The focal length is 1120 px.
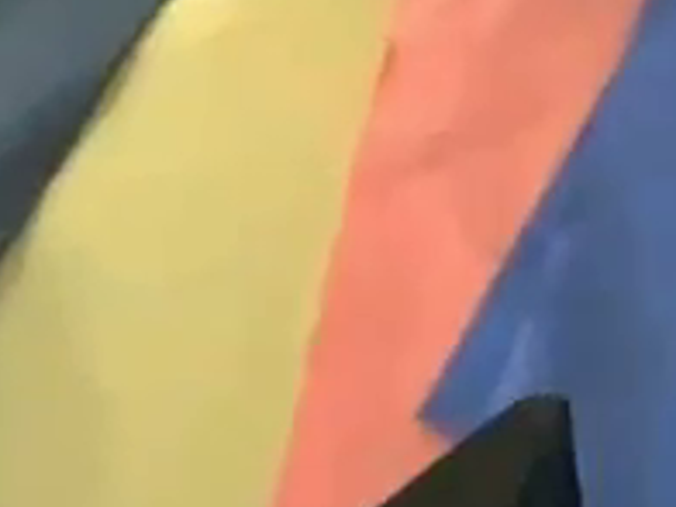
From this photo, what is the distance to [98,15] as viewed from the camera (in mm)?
265

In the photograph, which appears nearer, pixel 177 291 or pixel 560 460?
pixel 560 460

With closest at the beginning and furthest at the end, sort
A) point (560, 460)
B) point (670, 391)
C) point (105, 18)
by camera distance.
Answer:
point (560, 460) < point (670, 391) < point (105, 18)

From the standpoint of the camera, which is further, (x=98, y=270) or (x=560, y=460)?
(x=98, y=270)

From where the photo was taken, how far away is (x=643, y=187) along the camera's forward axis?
8.28 inches

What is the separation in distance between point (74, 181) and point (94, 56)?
0.127 ft

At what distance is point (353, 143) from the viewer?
0.229m

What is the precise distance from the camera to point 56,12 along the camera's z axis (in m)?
0.268

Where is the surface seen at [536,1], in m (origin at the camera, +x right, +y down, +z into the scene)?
(0.046, -0.058, 0.254)

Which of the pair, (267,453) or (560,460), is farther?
(267,453)

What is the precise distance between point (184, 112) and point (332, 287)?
59 mm

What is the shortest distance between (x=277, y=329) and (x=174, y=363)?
0.018m

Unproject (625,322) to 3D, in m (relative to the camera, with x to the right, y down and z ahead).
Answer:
(0.050, 0.012, 0.189)

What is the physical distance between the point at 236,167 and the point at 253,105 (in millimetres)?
19

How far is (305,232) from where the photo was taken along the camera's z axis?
0.213 meters

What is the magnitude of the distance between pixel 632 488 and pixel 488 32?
119 mm

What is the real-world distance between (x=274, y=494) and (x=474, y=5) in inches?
5.11

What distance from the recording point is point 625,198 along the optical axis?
209 mm

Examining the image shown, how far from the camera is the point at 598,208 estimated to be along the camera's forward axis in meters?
0.208

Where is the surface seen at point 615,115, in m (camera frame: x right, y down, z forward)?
(0.057, -0.029, 0.225)

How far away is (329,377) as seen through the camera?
19.0 centimetres

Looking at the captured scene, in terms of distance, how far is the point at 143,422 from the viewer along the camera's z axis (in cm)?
18.8

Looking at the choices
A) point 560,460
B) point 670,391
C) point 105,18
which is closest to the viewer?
point 560,460
